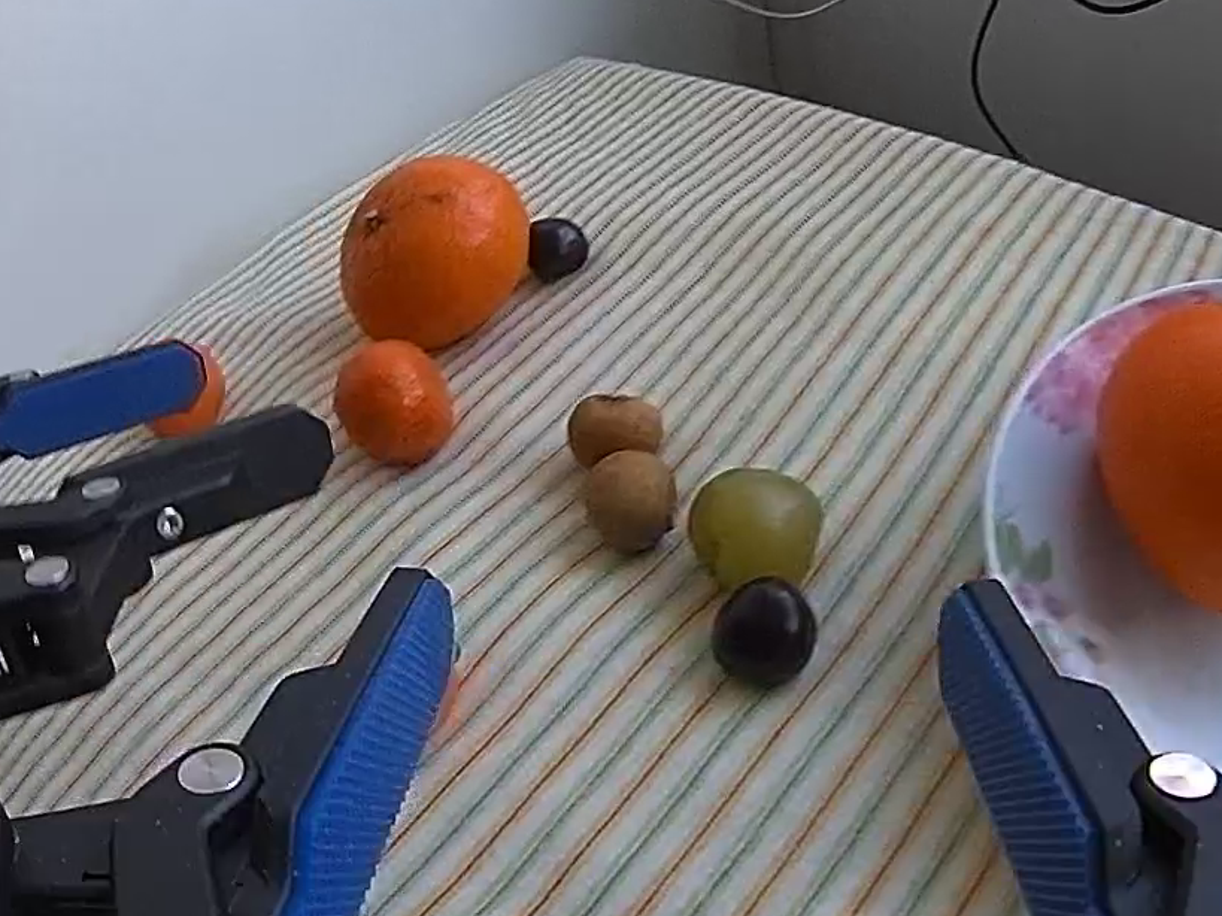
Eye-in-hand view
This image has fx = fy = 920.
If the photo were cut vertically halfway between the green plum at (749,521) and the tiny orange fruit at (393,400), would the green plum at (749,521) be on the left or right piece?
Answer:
right
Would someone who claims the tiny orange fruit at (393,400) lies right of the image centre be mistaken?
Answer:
yes
